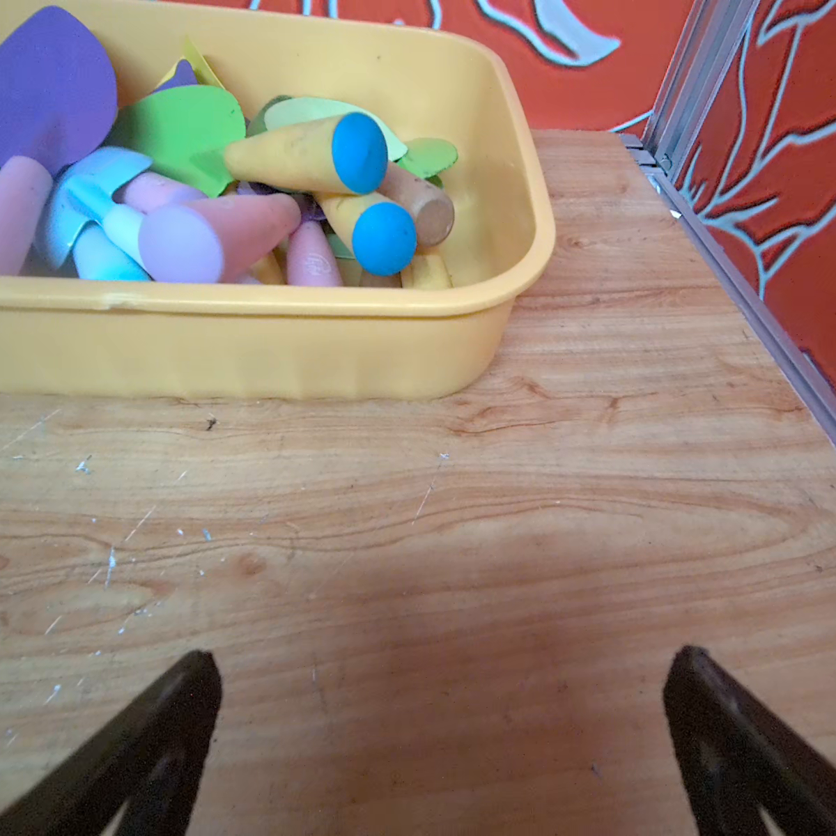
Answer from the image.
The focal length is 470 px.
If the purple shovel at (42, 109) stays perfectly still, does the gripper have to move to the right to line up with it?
nope
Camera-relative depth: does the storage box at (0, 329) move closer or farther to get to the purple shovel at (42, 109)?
farther
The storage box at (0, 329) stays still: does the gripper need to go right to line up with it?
nope
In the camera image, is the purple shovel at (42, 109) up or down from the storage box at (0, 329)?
up
